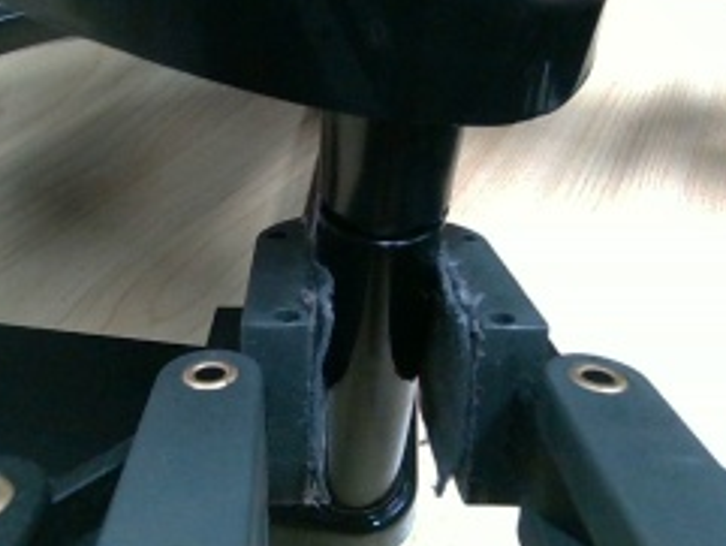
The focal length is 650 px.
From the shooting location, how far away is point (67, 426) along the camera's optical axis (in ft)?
0.360

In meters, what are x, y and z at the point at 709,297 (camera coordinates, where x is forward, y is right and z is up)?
(0.192, 0.096, -0.006)

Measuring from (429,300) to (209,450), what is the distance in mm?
41

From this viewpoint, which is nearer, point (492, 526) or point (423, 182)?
point (423, 182)

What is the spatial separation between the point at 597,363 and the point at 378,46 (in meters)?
0.043

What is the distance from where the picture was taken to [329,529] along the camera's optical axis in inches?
4.18

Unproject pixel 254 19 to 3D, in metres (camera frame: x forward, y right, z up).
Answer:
(0.063, -0.011, 0.025)

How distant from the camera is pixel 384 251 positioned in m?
0.086

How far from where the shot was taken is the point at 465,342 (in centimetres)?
8.0

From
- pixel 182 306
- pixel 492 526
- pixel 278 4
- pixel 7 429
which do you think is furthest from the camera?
pixel 182 306

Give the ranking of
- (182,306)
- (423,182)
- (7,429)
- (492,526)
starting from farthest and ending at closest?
(182,306), (492,526), (7,429), (423,182)

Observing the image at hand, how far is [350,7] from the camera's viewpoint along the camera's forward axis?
6.2 cm

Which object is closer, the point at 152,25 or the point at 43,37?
the point at 152,25

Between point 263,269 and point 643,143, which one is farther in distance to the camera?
point 643,143

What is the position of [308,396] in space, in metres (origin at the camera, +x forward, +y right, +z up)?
(0.078, -0.007, -0.015)

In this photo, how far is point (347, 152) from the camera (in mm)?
81

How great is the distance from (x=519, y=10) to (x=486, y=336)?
3.5 centimetres

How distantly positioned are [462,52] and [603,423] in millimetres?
39

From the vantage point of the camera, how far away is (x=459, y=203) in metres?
0.210

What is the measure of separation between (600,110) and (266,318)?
0.225 meters

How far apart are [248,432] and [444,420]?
0.109 ft

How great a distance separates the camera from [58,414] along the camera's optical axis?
0.112 meters

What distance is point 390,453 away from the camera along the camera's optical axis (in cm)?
10.3
